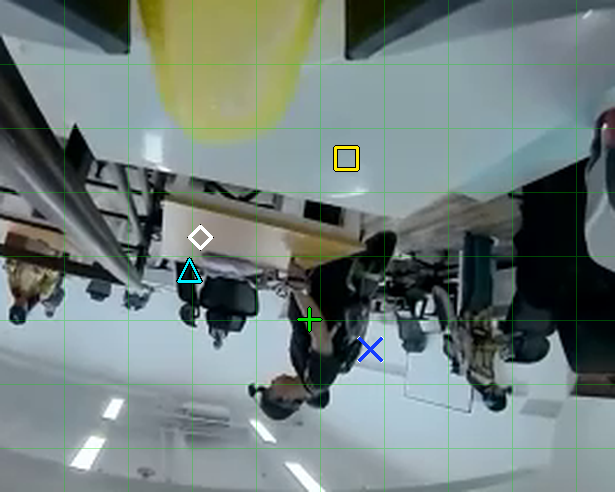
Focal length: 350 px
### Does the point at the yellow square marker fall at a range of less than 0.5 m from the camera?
yes

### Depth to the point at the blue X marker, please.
The camera is separated from the point at the blue X marker by 5.49 m.

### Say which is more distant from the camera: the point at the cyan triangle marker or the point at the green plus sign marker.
Of the pair the point at the cyan triangle marker and the point at the green plus sign marker, the one farther out is the point at the cyan triangle marker.

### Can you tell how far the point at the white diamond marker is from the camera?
From where the picture was taken, the point at the white diamond marker is about 1.60 m away.

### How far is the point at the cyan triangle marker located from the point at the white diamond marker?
The point at the cyan triangle marker and the point at the white diamond marker sit about 1.03 m from each other.

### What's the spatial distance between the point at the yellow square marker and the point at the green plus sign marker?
The point at the yellow square marker and the point at the green plus sign marker sit about 1.58 m from each other.

